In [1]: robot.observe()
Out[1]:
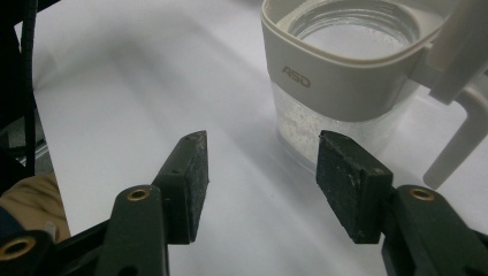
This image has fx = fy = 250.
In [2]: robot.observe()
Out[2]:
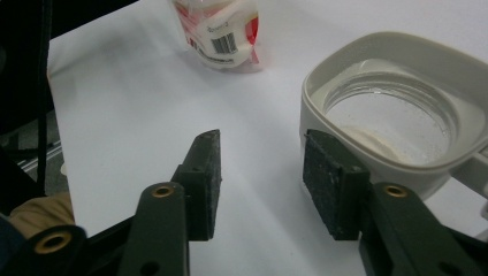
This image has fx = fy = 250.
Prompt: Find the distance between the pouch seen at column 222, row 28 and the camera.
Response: Roughly 9.3 in

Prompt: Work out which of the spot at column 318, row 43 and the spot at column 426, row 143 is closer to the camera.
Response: The spot at column 426, row 143

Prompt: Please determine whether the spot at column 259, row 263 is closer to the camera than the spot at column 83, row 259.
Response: No

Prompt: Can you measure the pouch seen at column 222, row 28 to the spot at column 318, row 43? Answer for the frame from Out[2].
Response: Roughly 4.9 in

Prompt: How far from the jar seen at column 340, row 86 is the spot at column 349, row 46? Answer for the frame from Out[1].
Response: Roughly 6.2 in

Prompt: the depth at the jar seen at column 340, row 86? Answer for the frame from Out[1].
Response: Roughly 4.0 in

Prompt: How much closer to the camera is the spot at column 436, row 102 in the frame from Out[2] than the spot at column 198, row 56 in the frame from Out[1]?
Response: 5.7 in

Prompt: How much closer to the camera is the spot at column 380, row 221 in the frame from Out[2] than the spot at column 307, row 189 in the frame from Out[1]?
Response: 4.3 in

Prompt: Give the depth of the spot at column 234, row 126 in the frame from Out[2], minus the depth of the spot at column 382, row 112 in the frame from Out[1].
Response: 5.4 in

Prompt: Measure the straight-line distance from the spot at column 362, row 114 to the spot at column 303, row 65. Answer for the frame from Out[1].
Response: Roughly 1.3 in

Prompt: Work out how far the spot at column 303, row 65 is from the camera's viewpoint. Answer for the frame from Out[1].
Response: Roughly 4.2 in

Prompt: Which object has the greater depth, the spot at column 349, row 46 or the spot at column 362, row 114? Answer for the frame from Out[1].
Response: The spot at column 349, row 46

